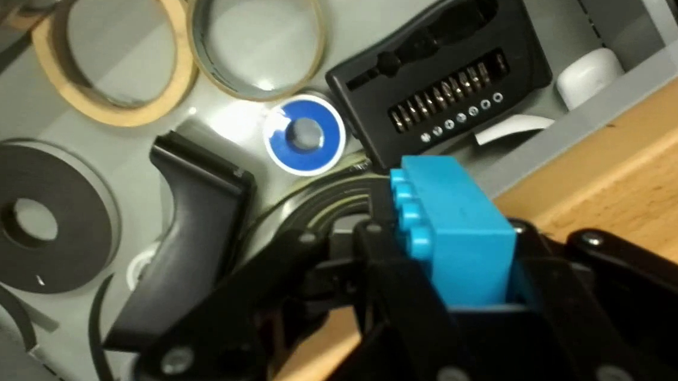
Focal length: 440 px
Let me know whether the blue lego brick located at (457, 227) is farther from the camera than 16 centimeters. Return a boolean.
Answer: false
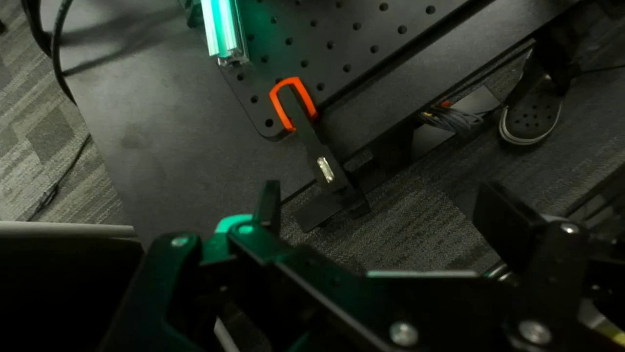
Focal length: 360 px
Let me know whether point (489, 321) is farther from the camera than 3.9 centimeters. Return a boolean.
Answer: true
